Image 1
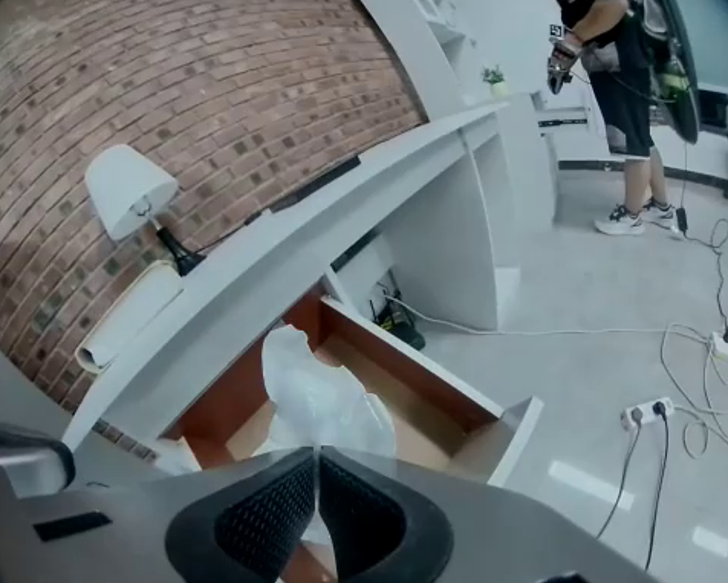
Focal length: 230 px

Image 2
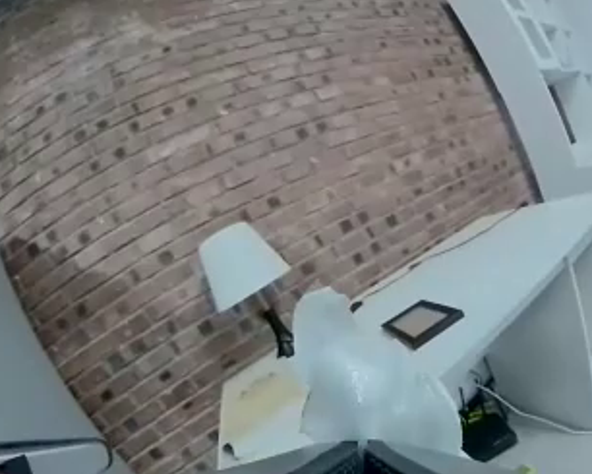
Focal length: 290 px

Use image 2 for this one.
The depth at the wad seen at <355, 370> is 4.1 inches.
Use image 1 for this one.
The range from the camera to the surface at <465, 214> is 26.8 inches.
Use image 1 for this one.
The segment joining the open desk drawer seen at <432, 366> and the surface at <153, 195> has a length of 25.5 inches.
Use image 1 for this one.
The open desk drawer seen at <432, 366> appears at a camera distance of 10.4 inches.
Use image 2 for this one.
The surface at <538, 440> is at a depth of 25.2 inches.
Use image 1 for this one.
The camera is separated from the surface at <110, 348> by 6.7 inches.
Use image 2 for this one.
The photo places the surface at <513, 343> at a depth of 30.6 inches.
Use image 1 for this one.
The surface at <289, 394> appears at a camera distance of 4.1 inches.
